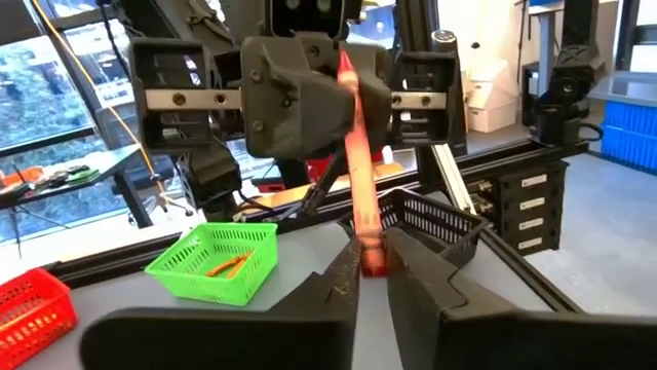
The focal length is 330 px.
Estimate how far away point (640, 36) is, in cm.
222.3
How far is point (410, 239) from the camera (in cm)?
9.5
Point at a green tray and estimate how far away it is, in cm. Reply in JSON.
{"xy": [216, 242], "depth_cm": 52.0}
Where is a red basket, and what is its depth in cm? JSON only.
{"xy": [37, 313], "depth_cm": 41.0}
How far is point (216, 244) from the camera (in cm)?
52.1
